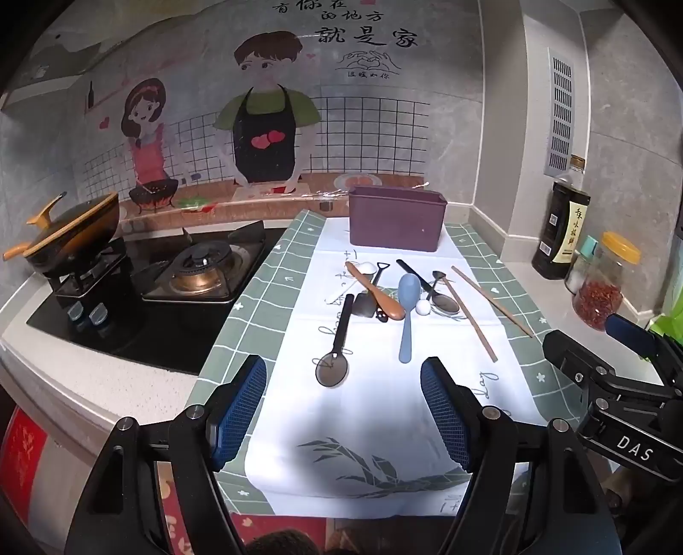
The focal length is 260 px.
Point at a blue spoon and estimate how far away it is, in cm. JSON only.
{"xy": [409, 286], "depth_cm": 37.8}
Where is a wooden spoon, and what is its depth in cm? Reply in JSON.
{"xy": [389, 305], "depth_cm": 35.4}
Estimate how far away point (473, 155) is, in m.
0.552
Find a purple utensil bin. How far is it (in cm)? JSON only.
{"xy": [401, 218], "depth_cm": 47.8}
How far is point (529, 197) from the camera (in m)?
0.417
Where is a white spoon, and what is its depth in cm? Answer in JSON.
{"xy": [366, 267], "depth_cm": 44.6}
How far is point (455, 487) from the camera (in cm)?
16.2
